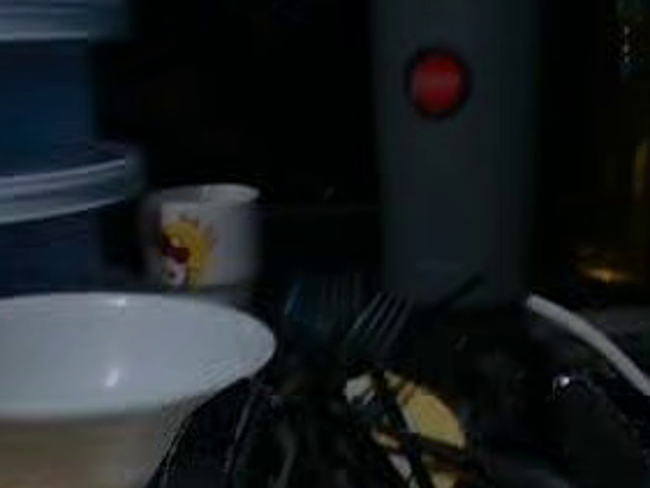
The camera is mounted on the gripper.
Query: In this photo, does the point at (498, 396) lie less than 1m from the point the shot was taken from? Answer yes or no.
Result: Yes.
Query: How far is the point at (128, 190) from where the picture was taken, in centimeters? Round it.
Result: 58
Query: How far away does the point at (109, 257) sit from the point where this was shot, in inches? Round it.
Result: 25
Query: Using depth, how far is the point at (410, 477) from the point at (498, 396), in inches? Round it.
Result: 4
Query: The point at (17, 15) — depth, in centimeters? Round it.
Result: 51
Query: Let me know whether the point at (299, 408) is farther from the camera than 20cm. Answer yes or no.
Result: Yes.
